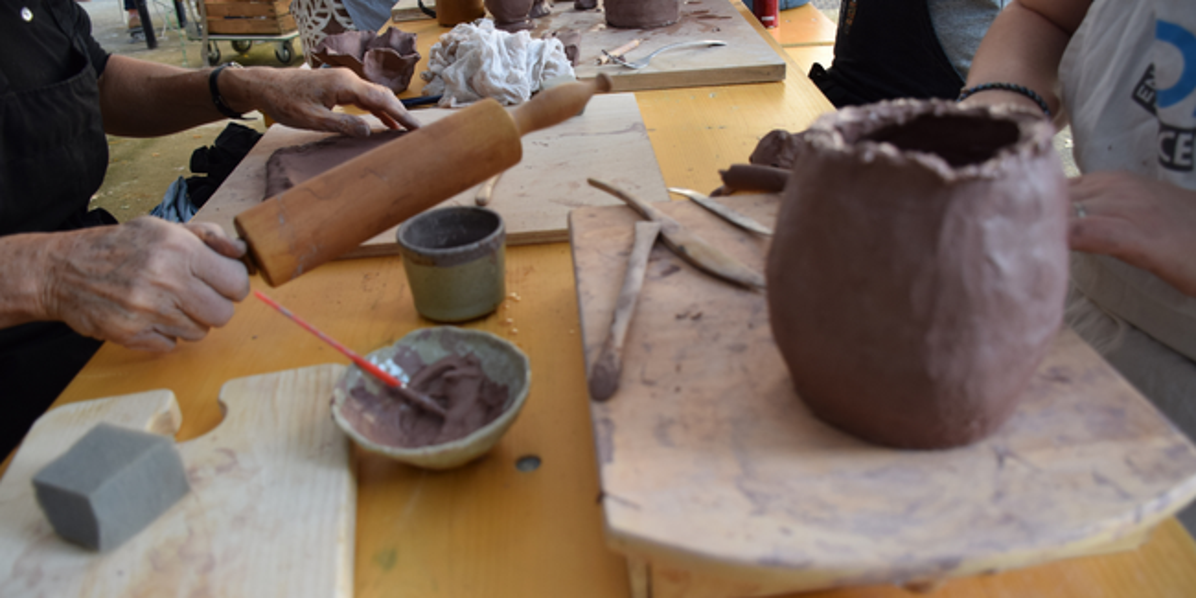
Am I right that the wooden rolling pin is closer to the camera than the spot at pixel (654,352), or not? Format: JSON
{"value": false}
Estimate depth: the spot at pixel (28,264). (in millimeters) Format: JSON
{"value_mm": 651}
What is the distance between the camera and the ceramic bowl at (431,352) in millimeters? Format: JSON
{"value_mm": 593}
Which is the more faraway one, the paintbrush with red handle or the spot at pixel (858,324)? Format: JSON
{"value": "paintbrush with red handle"}
